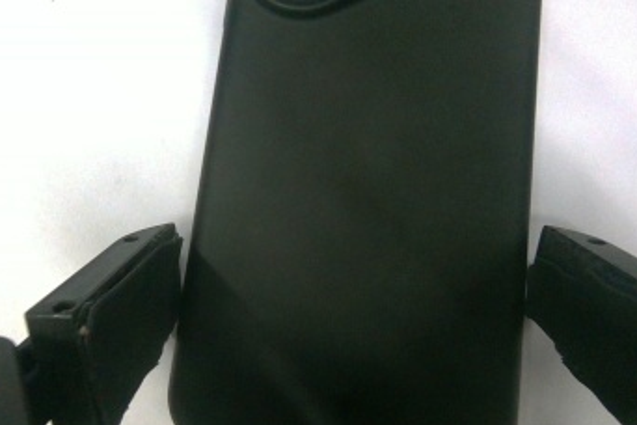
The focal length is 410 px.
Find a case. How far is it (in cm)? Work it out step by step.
Location: (365, 224)
Edges: (196, 214), (527, 232)
Apparent size = √((527 − 196)² + (232 − 214)²) = 331 px
Actual size ≈ 6.9 cm
Distance = focal length × actual size / apparent size = 410 × 6.9 / 331 = 8.5 cm
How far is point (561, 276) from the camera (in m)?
0.074
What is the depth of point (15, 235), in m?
0.100
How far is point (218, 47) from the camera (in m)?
0.105
